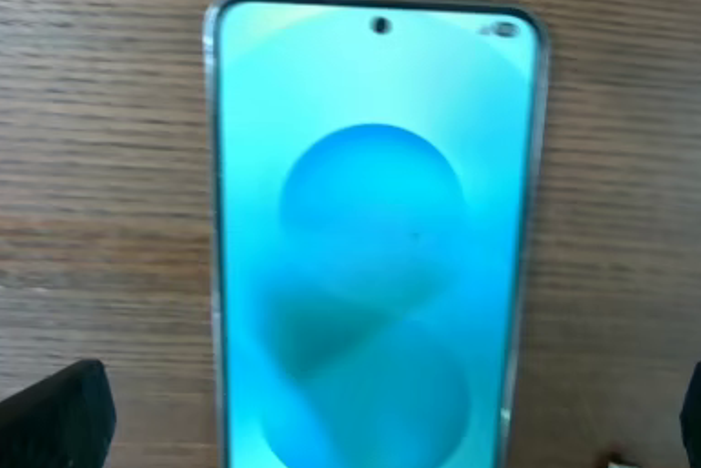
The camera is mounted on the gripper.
<question>Robot self-check: advance 2.8 cm in gripper direction; still short of the phone seen at column 375, row 91? Yes or no?</question>
<answer>yes</answer>
<question>Aligning with the phone seen at column 375, row 91. Lateral correction? Vertical correction?</question>
<answer>0.5 cm to the left, 3.2 cm up</answer>
